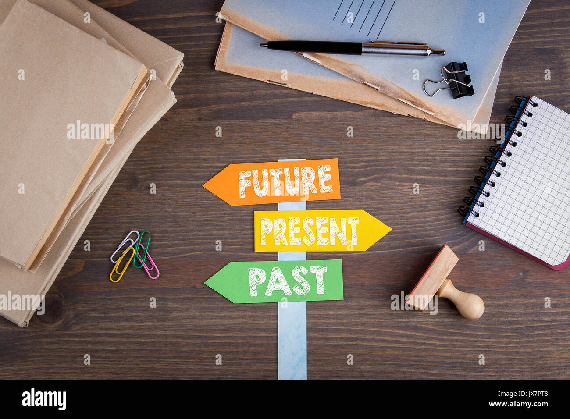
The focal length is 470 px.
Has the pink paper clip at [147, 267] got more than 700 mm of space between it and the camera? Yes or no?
no
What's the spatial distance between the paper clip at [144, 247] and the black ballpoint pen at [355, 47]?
220 mm
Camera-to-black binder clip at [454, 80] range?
350 mm
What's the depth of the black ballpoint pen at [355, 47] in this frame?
352 mm
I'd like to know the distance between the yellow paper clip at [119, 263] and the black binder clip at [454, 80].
287 mm
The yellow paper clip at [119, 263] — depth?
355 mm
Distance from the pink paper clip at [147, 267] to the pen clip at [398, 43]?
255 mm
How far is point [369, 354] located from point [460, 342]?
68 mm
